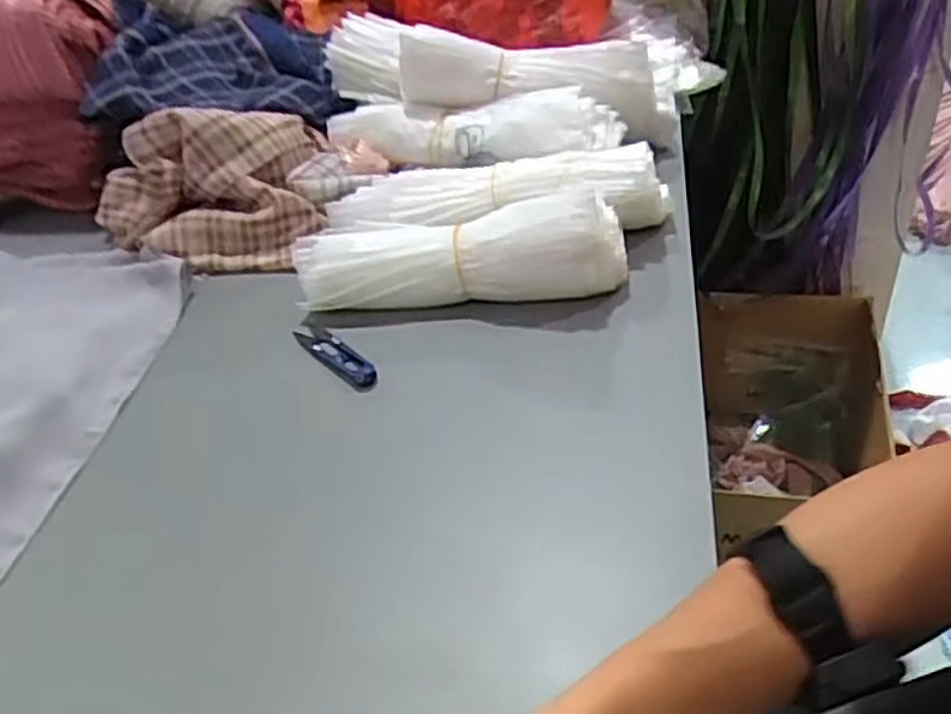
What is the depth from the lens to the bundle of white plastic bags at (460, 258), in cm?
64.2
